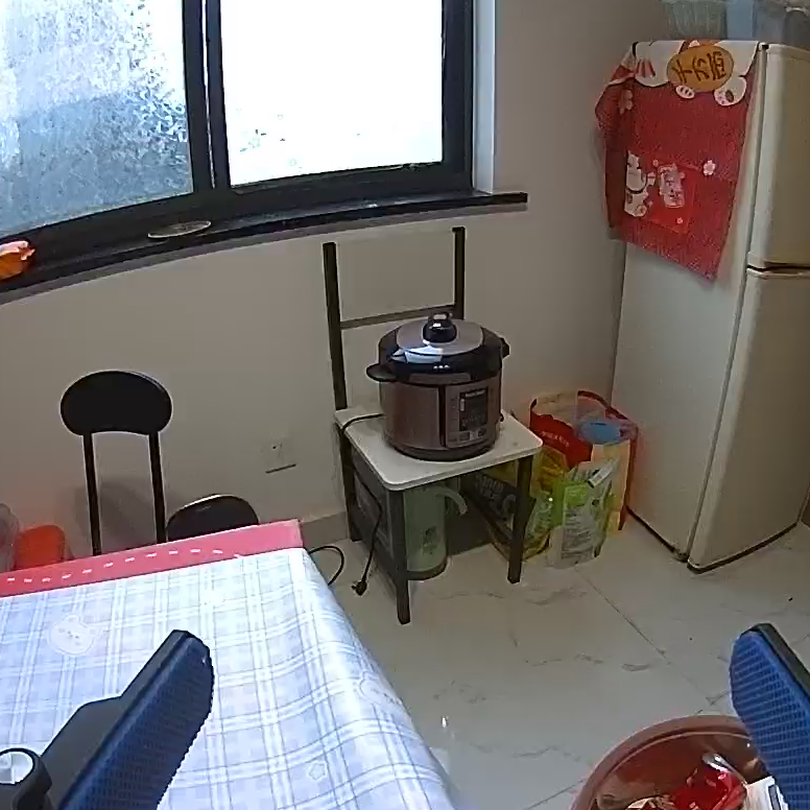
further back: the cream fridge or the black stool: The cream fridge
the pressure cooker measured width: 0.270 m
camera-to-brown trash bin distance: 0.445 m
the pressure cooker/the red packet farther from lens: The pressure cooker
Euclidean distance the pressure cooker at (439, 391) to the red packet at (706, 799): 0.953 m
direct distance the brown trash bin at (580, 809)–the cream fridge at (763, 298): 1.180 m
